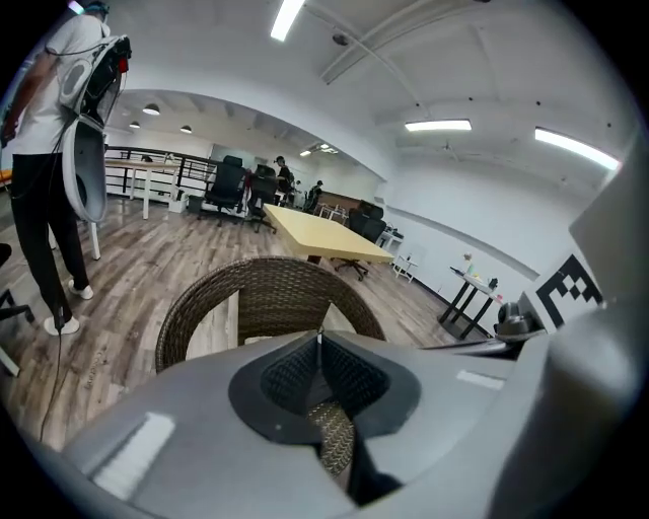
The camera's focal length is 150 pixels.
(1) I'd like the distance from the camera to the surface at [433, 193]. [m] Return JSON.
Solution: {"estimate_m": 3.01}
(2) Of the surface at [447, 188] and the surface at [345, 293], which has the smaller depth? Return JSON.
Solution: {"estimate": "surface at [345, 293]"}
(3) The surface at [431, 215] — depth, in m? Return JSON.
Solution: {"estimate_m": 3.07}
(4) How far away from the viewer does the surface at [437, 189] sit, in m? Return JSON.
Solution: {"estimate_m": 2.93}
